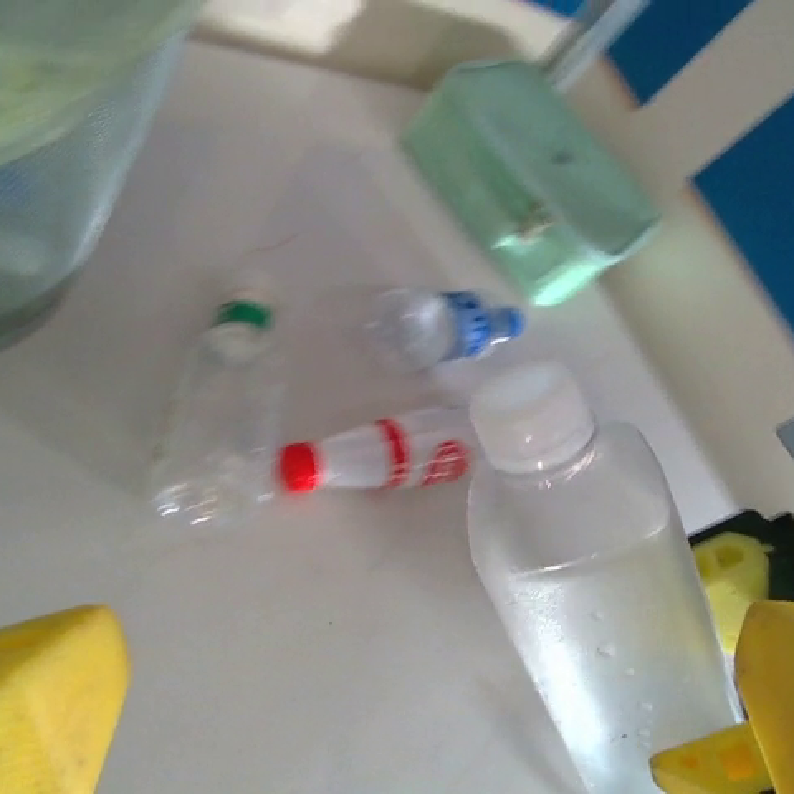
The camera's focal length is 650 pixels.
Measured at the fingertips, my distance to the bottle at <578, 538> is 3.5 inches.
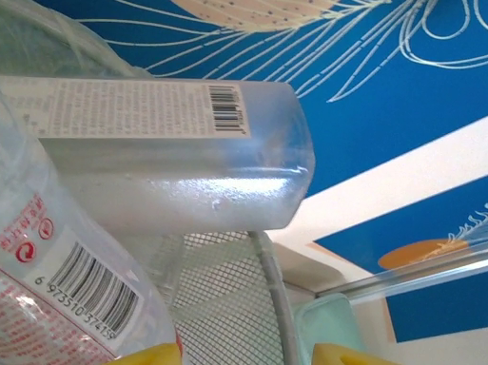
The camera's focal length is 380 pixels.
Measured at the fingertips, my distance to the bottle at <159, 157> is 3.1 inches.
